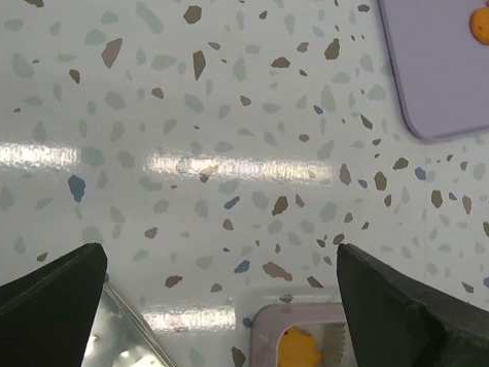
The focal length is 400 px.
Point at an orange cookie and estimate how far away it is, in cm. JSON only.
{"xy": [487, 27], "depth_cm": 44.3}
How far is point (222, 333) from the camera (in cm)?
34.9
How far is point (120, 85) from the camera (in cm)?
33.6
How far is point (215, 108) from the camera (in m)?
0.358
